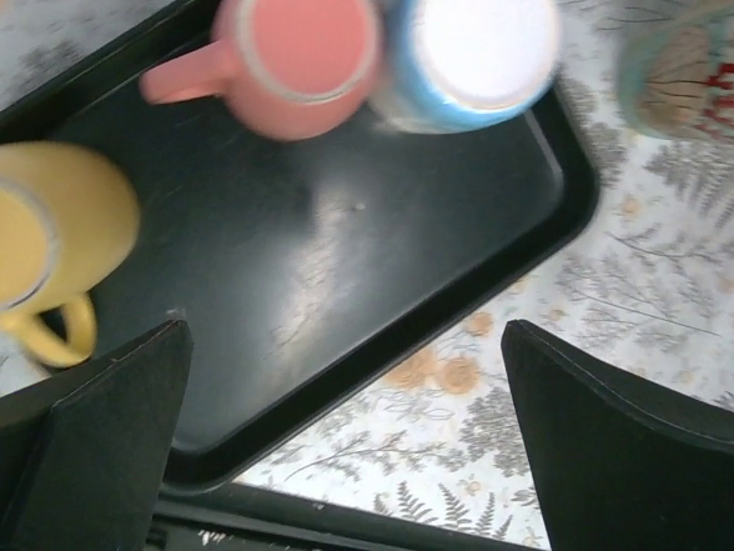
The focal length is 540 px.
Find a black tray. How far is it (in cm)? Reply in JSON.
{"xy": [327, 244], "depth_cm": 33.8}
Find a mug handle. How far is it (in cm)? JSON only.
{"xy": [56, 351], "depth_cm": 26.1}
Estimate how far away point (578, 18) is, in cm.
34.4
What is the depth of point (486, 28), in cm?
24.1
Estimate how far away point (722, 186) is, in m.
0.390
